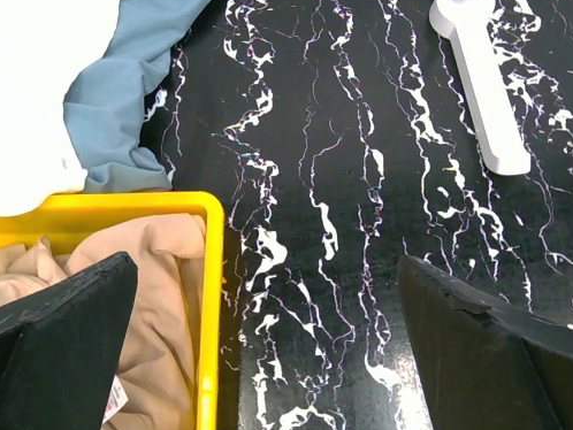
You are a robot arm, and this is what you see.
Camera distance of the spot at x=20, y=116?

38 cm or so.

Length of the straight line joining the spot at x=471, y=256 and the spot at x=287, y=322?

Roughly 17 cm in a straight line.

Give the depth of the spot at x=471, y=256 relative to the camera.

That's 39 cm.

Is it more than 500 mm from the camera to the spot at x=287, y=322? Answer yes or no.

no

